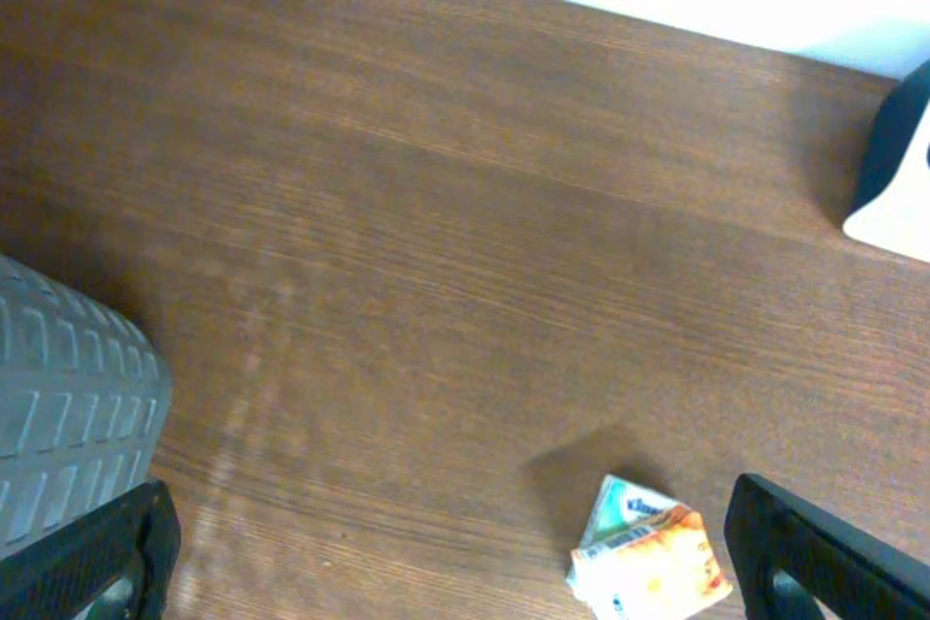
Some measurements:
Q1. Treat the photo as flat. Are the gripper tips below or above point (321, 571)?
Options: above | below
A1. above

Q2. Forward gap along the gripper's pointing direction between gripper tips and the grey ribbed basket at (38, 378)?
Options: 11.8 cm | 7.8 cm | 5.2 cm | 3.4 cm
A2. 11.8 cm

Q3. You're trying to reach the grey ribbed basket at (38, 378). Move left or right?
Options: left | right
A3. left

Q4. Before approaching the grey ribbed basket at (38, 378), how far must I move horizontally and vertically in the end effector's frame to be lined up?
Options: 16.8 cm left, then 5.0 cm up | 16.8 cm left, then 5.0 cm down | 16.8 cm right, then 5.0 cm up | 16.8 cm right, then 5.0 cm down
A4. 16.8 cm left, then 5.0 cm down

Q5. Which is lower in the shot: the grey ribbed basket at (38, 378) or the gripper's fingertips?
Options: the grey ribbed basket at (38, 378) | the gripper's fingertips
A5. the gripper's fingertips

